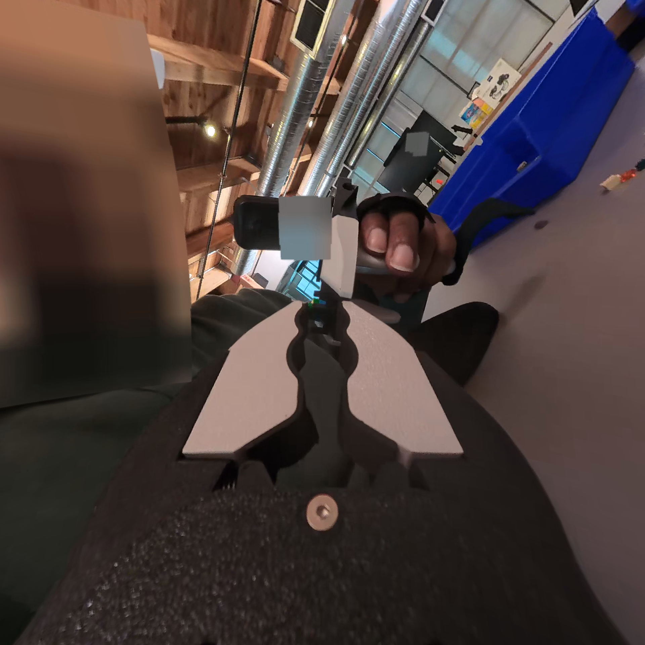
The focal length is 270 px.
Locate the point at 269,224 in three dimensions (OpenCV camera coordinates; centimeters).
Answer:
(-4.6, -8.5, 23.5)

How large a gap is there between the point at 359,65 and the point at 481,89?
9.832 ft

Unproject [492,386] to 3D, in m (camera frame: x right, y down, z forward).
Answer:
(0.131, 0.049, 0.208)

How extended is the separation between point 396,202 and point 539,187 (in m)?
0.302

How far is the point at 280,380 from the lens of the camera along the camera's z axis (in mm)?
83

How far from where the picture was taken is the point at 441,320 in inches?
12.85

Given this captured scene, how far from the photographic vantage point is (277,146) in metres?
3.619

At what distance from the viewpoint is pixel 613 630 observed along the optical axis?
4.0 cm

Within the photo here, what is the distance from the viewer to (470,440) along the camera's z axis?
0.066 meters

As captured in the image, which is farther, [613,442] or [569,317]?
[569,317]

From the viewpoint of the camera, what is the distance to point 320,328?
0.132 metres

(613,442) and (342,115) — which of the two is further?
(342,115)

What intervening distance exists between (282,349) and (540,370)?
184mm

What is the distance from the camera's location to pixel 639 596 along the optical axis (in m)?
0.088

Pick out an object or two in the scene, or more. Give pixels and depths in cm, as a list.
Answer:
- ceiling lamp (210, 130): 317.6 cm

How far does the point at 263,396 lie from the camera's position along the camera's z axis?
7.7 cm

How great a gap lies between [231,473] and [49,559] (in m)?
0.195

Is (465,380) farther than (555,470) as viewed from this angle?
Yes
